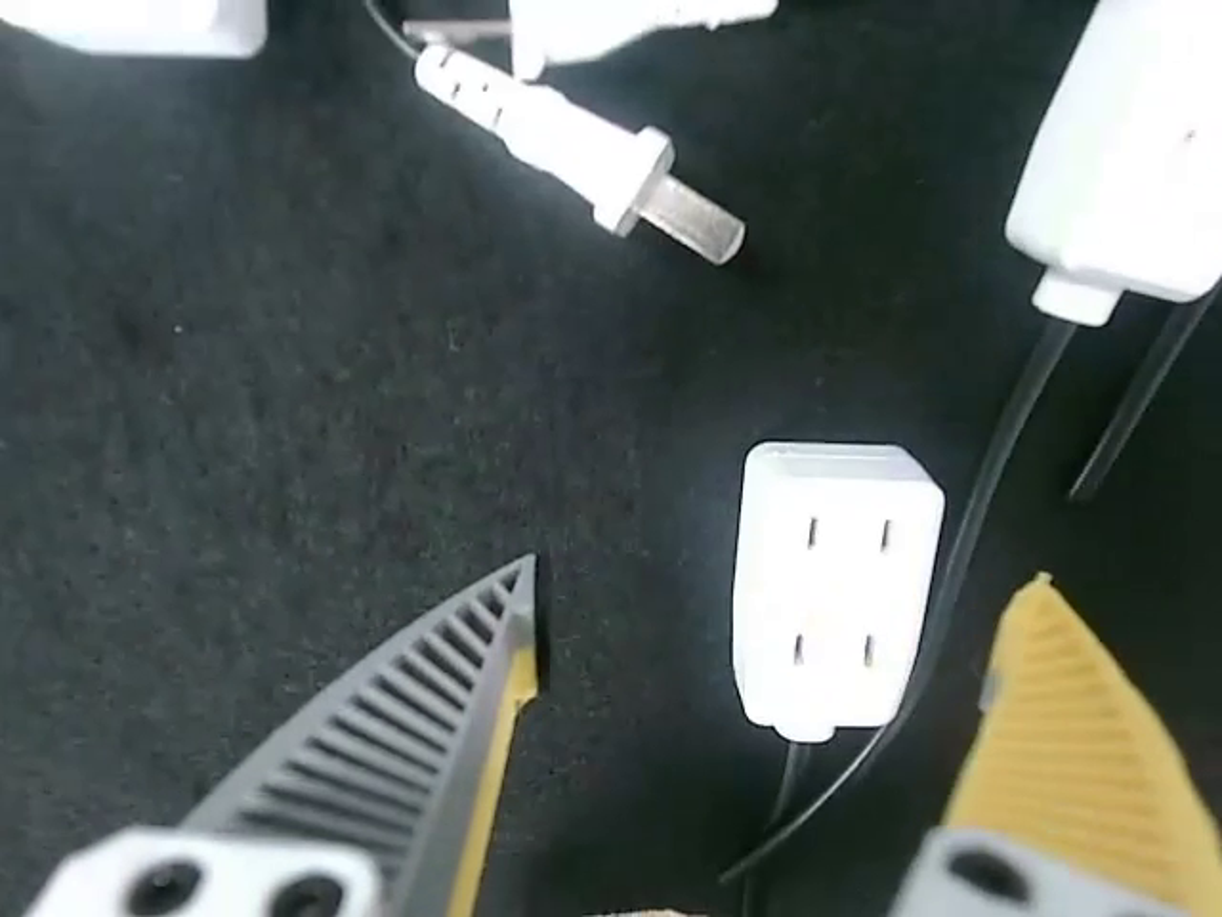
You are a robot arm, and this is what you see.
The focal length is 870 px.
Input: If the image were rotated a full 360 degrees, which side would the outlet be on, right or left?
Output: right
Input: To push the outlet aside, should the gripper travel along the left or right part of the frame?
Output: right
